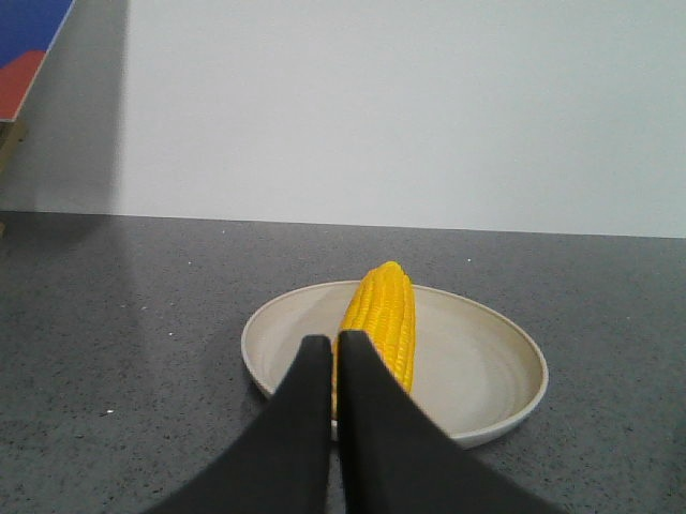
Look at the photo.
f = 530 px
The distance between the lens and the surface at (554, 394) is 0.340 m.
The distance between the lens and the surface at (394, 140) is 0.665 m.
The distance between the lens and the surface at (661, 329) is 0.430 m.
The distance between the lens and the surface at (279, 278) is 0.500 m.
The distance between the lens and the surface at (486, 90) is 0.649 m.
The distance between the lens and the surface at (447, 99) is 0.651 m.
